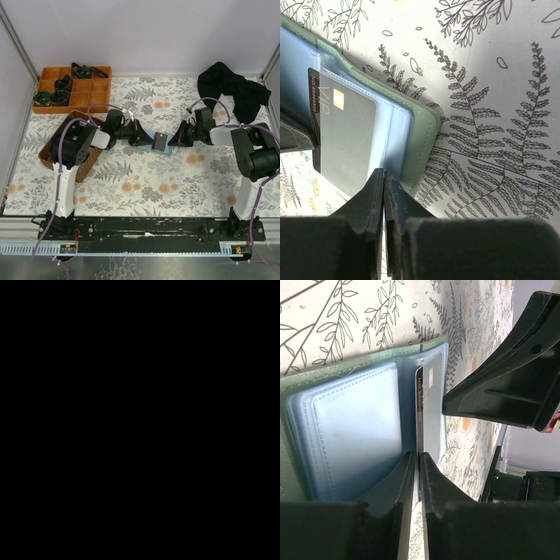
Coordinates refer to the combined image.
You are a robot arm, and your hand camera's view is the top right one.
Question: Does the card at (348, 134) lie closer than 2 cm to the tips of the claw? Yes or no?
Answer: No

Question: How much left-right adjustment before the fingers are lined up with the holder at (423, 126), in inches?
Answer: right 0.7

